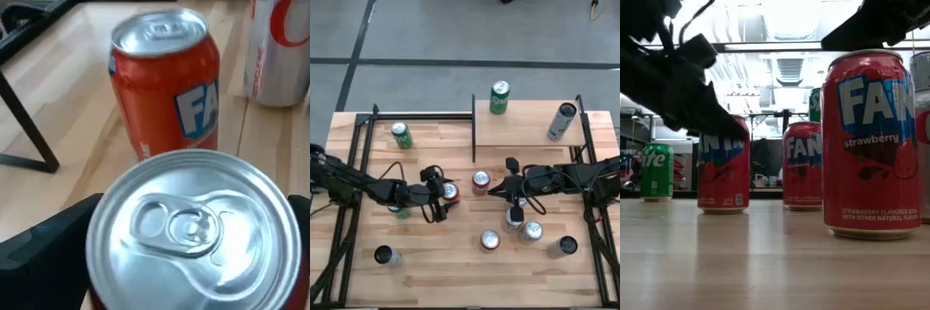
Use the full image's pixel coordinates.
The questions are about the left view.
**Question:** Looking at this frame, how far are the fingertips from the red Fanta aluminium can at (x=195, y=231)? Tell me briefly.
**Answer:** Something like 3.8 centimetres.

